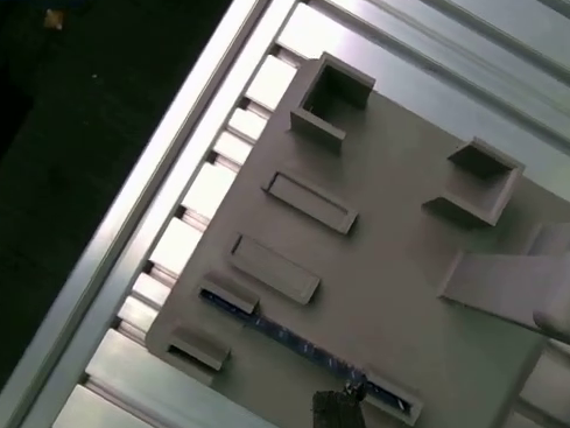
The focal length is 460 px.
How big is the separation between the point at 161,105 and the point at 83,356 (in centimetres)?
92.8

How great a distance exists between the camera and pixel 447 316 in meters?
0.276

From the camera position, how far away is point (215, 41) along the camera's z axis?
0.298 meters

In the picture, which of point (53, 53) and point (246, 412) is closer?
point (246, 412)

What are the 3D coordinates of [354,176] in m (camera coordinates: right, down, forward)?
(0.043, -0.023, 0.283)

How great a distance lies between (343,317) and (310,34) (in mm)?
180

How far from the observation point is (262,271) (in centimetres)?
27.1

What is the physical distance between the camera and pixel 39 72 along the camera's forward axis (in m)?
1.148

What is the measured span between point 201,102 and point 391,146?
0.122 meters

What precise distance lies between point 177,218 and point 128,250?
0.119 feet

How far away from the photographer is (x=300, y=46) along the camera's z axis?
0.975ft

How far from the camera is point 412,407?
0.251 meters

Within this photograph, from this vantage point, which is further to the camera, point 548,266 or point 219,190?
point 219,190

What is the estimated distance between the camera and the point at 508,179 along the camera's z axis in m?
0.243

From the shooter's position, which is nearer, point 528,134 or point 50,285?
point 528,134

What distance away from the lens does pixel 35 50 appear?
115.4 centimetres

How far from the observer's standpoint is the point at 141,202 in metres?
0.293

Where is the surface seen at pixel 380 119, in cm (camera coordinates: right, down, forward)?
(5.9, -5.8, 28.5)

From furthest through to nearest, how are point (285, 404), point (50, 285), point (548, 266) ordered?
point (50, 285) → point (285, 404) → point (548, 266)

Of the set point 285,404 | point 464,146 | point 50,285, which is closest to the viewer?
point 464,146

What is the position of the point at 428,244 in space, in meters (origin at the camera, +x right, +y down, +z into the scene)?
(0.088, 0.019, 0.279)

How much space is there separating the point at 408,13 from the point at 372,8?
23mm

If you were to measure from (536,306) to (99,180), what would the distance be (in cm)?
110.7
